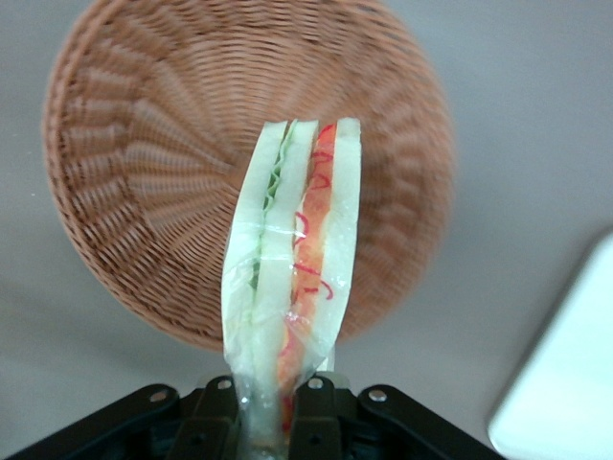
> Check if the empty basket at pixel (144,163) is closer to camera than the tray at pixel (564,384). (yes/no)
yes
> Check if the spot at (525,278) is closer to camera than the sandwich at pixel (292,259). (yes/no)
no
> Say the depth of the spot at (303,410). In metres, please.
approx. 0.101 metres
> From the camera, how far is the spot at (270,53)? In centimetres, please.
approx. 27.1 centimetres
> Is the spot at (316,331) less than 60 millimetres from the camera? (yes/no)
no
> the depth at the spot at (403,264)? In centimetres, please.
approx. 27.7 centimetres
